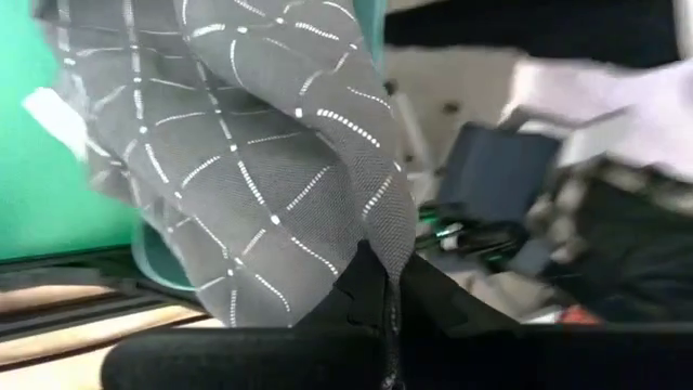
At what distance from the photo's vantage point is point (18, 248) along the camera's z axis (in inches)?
12.67

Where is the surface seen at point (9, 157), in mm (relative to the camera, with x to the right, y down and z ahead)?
(-282, -34, 288)

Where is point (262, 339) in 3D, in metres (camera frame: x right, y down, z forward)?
(-0.009, 0.014, 0.035)

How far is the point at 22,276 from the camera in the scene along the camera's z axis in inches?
12.32

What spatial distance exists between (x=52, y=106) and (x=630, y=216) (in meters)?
1.21

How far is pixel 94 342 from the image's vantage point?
37.8 centimetres

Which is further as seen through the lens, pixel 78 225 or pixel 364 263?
pixel 78 225

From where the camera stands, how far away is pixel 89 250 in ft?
1.16

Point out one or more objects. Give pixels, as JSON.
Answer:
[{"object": "teal basket", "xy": [162, 269]}, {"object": "dark grey towel", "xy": [249, 163]}]

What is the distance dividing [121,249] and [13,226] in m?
0.09

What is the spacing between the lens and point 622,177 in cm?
95.3

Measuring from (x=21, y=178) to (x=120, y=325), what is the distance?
0.593ft

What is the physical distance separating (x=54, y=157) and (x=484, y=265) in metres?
0.54

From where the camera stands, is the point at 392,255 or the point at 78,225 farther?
the point at 78,225

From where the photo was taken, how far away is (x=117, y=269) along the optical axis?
352 millimetres

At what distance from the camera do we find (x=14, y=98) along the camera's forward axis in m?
0.27

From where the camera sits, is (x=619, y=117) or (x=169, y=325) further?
(x=619, y=117)

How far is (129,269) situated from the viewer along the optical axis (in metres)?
0.36
